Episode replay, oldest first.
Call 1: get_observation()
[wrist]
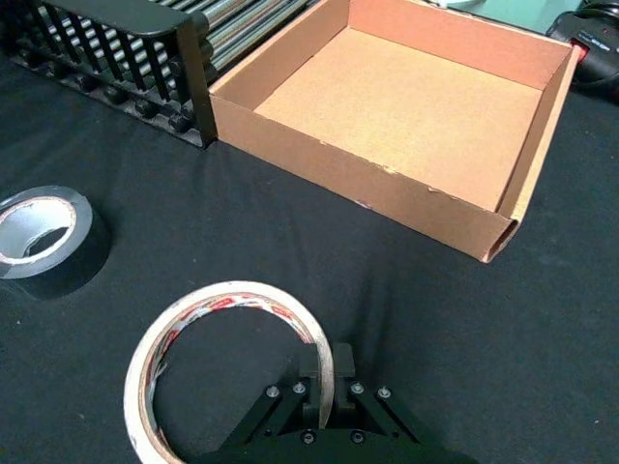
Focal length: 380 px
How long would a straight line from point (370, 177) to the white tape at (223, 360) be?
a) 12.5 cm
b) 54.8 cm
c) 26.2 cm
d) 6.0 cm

a

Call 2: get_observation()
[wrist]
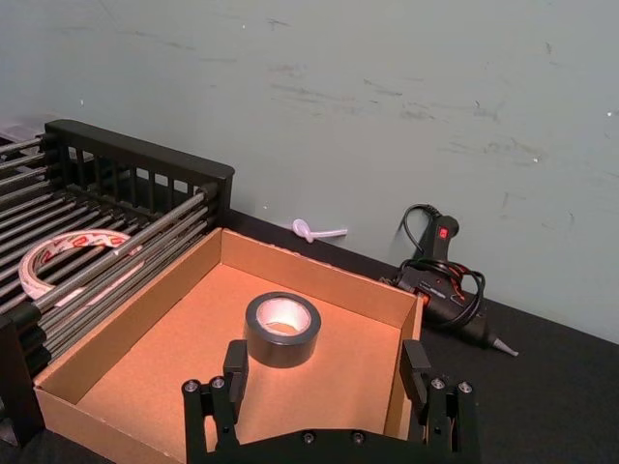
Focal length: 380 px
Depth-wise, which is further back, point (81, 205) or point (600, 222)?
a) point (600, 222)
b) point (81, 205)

b

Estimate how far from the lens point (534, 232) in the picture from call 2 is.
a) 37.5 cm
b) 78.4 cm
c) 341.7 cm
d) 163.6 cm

a

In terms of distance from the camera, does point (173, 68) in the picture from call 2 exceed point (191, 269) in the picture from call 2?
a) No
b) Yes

b

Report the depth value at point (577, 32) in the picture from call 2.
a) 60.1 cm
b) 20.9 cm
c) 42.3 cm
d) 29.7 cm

d

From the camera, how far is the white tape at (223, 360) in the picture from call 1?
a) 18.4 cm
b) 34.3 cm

a

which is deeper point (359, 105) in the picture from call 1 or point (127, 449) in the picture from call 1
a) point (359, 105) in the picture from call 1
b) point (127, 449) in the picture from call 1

a

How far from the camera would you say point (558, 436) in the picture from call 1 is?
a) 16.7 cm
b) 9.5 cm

a

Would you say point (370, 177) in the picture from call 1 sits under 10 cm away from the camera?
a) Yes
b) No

b

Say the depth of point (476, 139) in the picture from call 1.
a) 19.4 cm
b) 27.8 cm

b

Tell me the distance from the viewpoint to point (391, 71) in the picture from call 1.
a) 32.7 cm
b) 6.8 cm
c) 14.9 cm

a

